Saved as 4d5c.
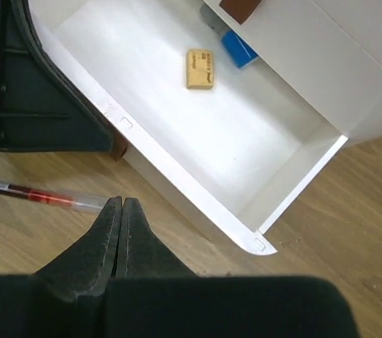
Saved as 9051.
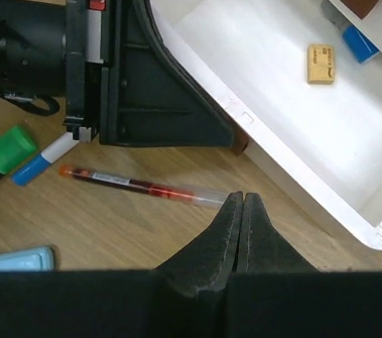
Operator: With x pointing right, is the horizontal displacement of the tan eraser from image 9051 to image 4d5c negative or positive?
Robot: negative
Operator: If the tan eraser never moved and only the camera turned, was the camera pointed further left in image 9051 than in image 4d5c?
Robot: yes
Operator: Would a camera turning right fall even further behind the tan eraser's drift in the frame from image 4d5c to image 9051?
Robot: no
